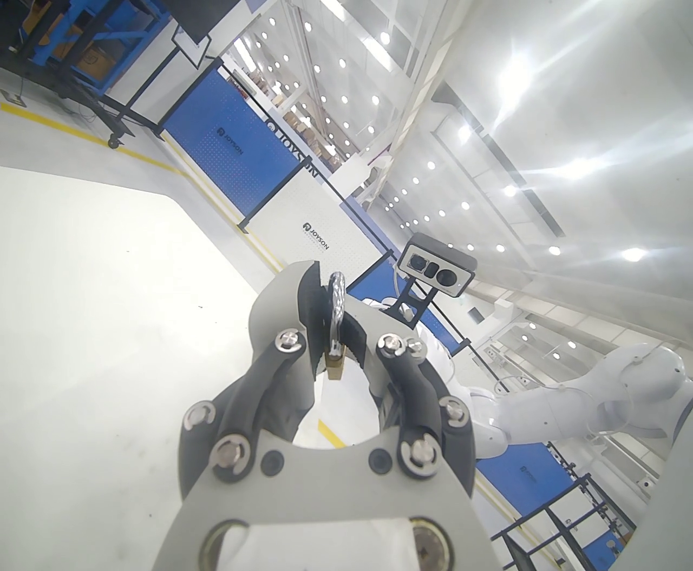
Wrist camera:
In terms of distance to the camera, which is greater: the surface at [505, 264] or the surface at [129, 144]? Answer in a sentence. It would be the surface at [505, 264].
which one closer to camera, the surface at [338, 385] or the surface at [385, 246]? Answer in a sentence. I'd say the surface at [338, 385].
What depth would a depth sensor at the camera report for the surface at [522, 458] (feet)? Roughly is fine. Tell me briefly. Roughly 12 ft.
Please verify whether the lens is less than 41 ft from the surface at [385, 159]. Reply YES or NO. YES.
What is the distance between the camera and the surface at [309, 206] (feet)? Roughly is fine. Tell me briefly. Somewhere near 10 ft.
